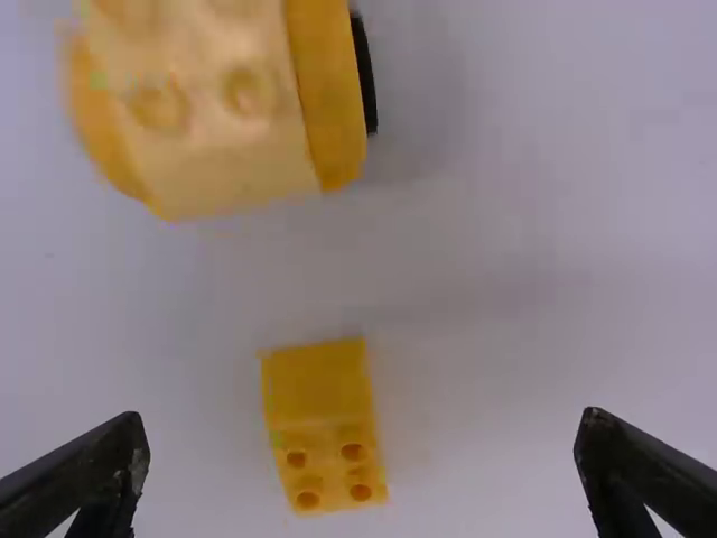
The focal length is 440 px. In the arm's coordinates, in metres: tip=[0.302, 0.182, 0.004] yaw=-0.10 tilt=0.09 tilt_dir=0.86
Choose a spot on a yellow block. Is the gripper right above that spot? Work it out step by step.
Yellow block: pixel (325, 426)
Going straight down, the gripper lands at: (355, 336)
Offset right in the image ≈ -0.009 m
Offset up in the image ≈ -0.016 m
Image right, in the arm's axes = (cos(yaw), sin(yaw)) = (cos(-0.10), sin(-0.10)) = (0.995, -0.100)
Image up, in the arm's axes = (-sin(yaw), cos(yaw)) = (0.100, 0.995)
Move = offset right · image right + offset up · image up = -0.009 · (0.995, -0.100) + (-0.016) · (0.100, 0.995) = (-0.011, -0.015) m
Target = tip + move = (0.302, 0.182) + (-0.011, -0.015) = (0.291, 0.167) m
Distance to move = √((-0.011)² + (-0.015)²) = 0.019 m
Lined up (within 0.02 m)? 0.019 < 0.02, so yes
